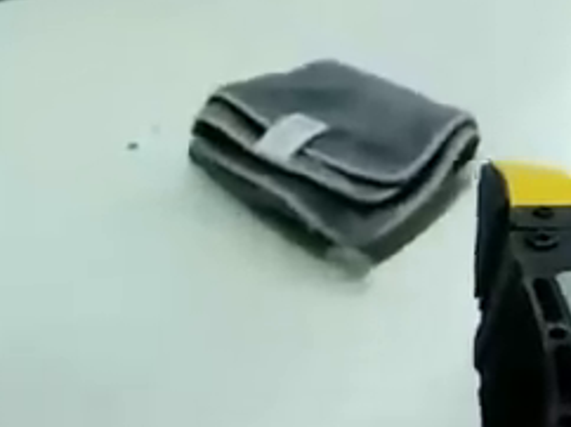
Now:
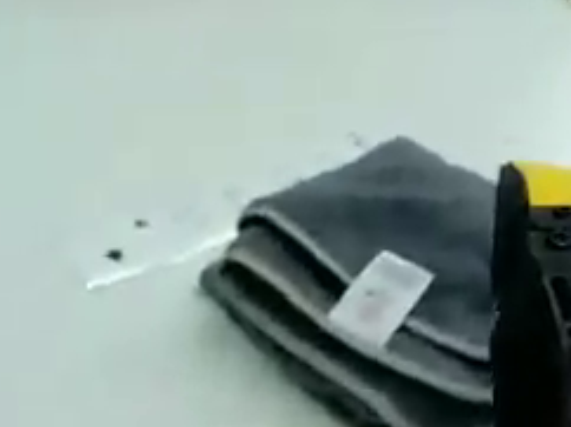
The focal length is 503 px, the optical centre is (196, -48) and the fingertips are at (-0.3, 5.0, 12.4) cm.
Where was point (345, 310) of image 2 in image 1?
[266, 142]
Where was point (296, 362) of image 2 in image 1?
[240, 181]
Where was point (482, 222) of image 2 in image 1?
[378, 104]
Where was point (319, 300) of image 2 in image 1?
[251, 139]
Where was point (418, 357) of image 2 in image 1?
[314, 169]
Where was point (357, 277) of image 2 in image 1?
[275, 125]
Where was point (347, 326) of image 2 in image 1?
[267, 150]
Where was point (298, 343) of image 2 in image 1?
[237, 166]
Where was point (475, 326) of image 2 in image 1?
[357, 157]
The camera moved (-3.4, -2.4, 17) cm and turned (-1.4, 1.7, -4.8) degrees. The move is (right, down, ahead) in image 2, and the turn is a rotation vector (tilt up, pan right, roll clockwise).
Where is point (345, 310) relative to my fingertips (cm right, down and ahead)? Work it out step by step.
Match in image 1: (266, 142)
Lens distortion: too large to triangulate
Depth by eye ≈ 16.5 cm
Right of the camera ≈ 6.3 cm
Down from the camera ≈ 15.1 cm
Offset = (right, down, depth) - fingertips = (6.3, 15.1, 16.5) - (-0.3, 5.0, 12.4) = (6.6, 10.1, 4.1) cm
Between the fingers? no
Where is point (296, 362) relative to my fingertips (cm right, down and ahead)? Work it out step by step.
Match in image 1: (240, 181)
Lens distortion: too large to triangulate
Depth by eye ≈ 18.5 cm
Right of the camera ≈ 5.0 cm
Down from the camera ≈ 20.5 cm
Offset = (right, down, depth) - fingertips = (5.0, 20.5, 18.5) - (-0.3, 5.0, 12.4) = (5.3, 15.5, 6.1) cm
Between the fingers? no
